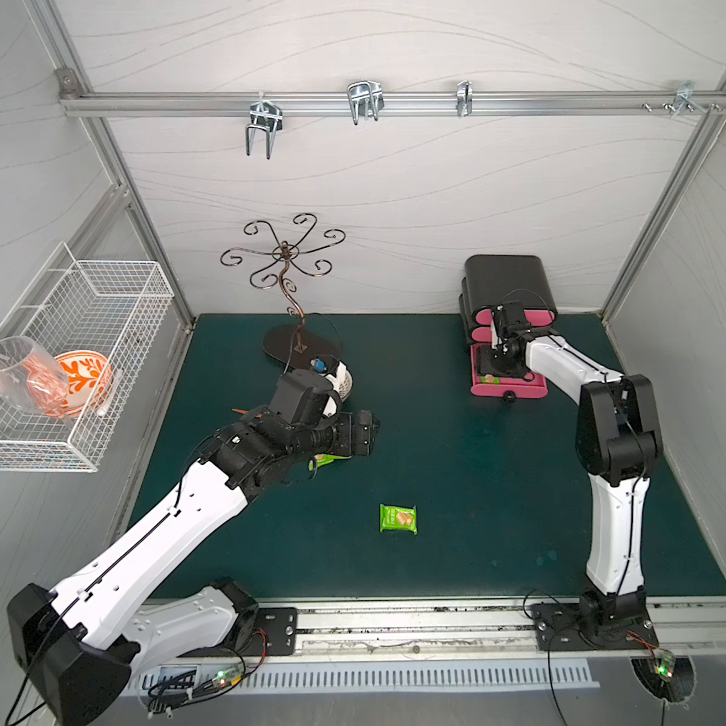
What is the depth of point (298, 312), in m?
1.034
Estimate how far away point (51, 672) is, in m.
0.369
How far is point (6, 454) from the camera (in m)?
0.576
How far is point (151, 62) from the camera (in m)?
0.805
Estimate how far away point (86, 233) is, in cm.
82.9
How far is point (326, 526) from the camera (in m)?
0.871
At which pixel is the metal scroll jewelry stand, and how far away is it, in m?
(284, 345), 1.145 m
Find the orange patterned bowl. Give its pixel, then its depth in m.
(69, 385), 0.678 m
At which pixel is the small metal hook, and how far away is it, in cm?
(463, 103), 80.3 cm
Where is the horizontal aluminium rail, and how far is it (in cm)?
(72, 103), 78.8 cm
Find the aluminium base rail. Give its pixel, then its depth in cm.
(330, 627), 76.5 cm
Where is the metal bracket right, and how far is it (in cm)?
(684, 100), 78.4 cm
